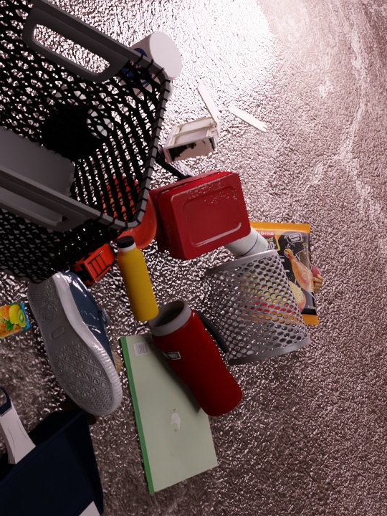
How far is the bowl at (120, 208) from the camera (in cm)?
111.3
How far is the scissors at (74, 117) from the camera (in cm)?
112.8
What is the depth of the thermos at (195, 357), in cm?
111.9
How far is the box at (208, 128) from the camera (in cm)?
120.6
